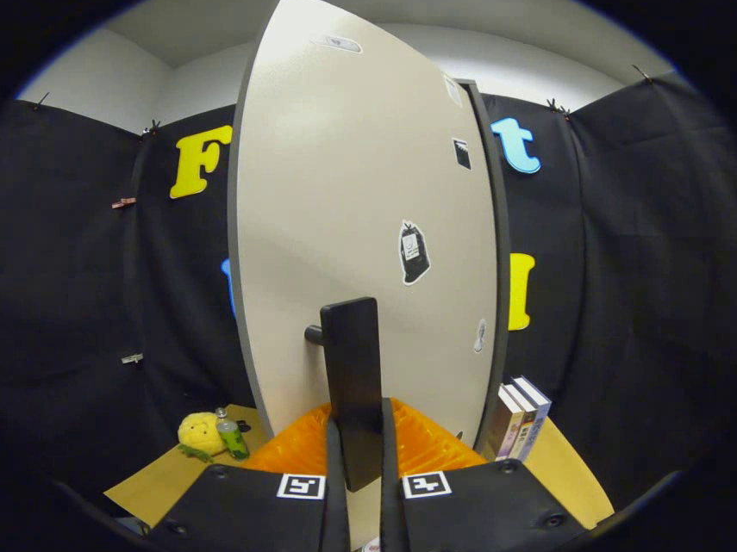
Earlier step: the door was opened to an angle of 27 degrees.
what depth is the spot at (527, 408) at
Depth: 18.4 in.
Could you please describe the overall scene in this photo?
A gripper with black and orange fingers is at a dark handle on a pale, grey-edged door-like panel that has several stickers on it. Black cloth hangs behind the panel, with yellow and blue letters attached. Books stand to the lower right, and a yellow fuzzy object and a green-labelled bottle sit to the lower left.
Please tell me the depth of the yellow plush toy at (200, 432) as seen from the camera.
Somewhere near 21.0 in.
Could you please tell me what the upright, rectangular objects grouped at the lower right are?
They appear to be books standing upright.
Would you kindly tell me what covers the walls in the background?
Black fabric sheets
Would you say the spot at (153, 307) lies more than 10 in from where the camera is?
Yes.
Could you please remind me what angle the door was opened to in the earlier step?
27 degrees
